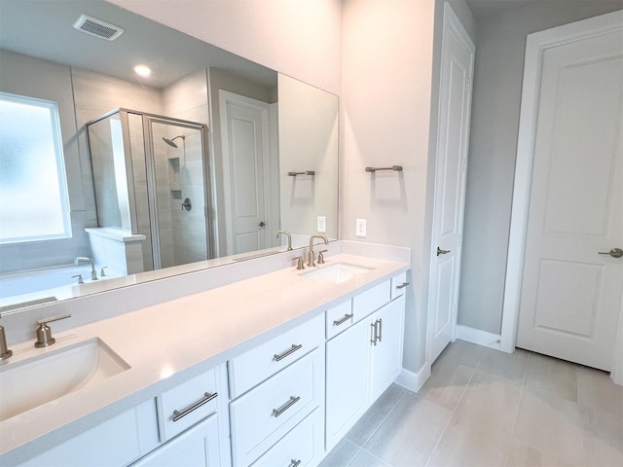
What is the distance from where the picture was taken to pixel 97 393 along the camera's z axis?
0.69 metres

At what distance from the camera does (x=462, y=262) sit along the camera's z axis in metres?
2.62

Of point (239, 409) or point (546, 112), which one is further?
point (546, 112)

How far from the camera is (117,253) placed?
1.17m

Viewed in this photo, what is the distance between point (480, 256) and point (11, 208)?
2.87 metres

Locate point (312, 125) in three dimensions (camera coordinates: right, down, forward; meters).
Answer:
(0.01, -0.74, 2.04)

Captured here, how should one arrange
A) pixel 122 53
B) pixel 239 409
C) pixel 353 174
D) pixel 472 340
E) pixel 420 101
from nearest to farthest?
pixel 239 409 → pixel 122 53 → pixel 420 101 → pixel 353 174 → pixel 472 340

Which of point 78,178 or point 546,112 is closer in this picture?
point 78,178

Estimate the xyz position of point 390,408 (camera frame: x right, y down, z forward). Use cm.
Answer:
(49, 108, 186)

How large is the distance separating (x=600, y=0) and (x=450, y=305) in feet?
7.51

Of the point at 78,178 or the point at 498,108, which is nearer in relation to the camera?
the point at 78,178

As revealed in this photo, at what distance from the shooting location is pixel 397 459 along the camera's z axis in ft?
4.93

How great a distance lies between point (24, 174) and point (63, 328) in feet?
1.68

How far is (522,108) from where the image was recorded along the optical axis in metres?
2.23

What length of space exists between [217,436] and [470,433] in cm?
147

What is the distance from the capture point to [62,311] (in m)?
0.99

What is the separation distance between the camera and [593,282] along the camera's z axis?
2139 mm

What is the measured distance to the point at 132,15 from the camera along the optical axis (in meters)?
1.12

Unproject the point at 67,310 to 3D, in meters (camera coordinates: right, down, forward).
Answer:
(-0.82, 0.26, 1.00)

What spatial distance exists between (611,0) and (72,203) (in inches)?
125

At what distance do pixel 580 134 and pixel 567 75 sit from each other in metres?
0.43

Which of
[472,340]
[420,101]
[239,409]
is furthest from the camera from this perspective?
[472,340]

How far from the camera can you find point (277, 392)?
1.08 metres
